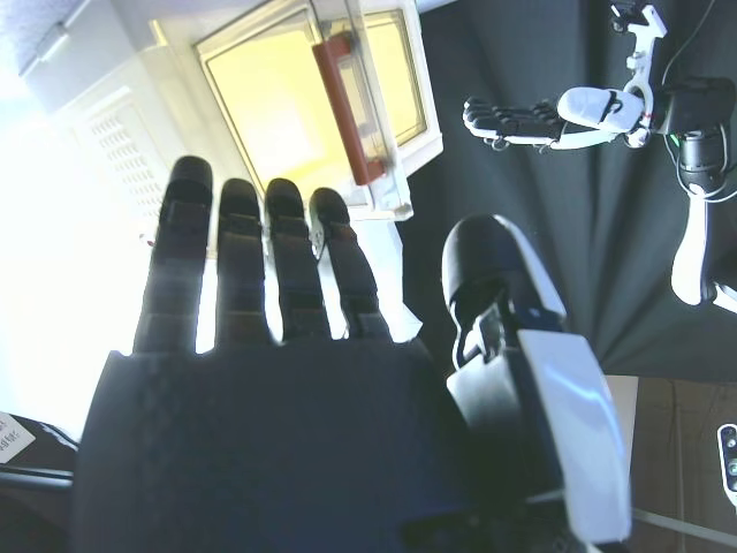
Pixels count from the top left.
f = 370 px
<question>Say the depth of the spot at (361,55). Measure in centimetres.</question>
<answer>15.1</answer>
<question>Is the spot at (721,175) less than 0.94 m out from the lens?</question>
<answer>Yes</answer>
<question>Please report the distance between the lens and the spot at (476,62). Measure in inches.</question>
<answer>28.0</answer>
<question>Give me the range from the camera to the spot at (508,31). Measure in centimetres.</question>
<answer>65.9</answer>
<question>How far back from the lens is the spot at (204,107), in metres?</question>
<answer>0.187</answer>
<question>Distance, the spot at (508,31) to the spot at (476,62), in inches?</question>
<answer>3.0</answer>
